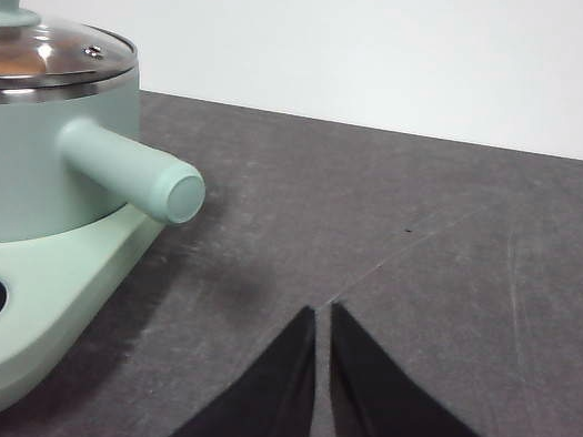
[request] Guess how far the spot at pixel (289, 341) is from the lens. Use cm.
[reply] 10
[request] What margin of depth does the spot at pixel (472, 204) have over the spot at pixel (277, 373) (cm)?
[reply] 44
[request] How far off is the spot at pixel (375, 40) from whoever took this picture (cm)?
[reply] 66
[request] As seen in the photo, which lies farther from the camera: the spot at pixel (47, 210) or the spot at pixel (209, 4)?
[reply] spot at pixel (209, 4)
